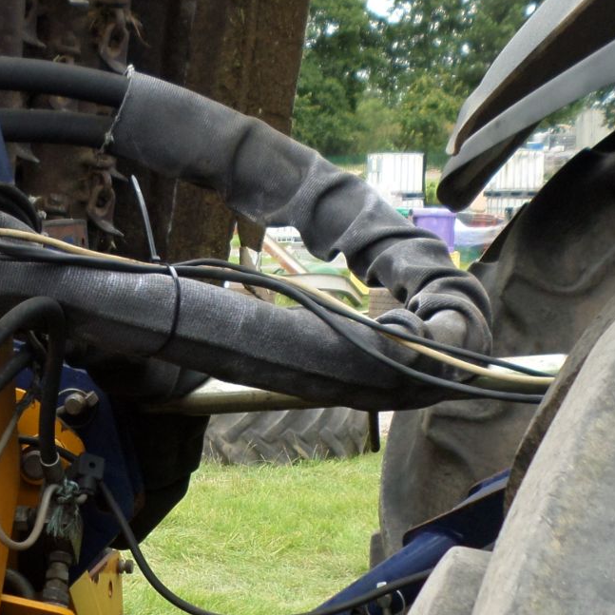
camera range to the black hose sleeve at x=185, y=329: 2.06 meters
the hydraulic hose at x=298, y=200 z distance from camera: 2.44 meters
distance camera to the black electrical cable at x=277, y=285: 2.15 meters
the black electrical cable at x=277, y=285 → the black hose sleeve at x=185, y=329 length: 0.15 meters
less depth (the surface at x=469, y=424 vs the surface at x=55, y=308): The surface at x=55, y=308
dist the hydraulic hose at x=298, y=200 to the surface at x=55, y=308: 0.58 meters
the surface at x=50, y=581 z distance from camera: 2.39 meters
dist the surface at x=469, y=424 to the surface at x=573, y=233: 0.29 meters
